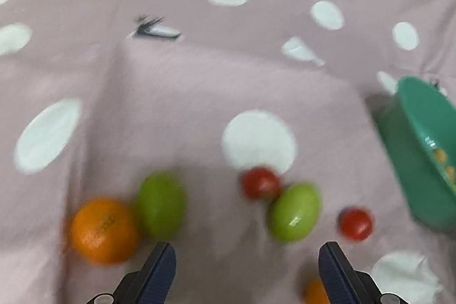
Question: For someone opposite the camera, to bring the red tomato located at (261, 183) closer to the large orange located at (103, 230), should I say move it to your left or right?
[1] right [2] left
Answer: [1]

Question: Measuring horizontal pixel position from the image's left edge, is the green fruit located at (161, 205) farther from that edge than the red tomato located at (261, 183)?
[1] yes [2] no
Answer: [2]

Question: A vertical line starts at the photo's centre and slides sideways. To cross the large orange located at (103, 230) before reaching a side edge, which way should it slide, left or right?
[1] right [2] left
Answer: [2]

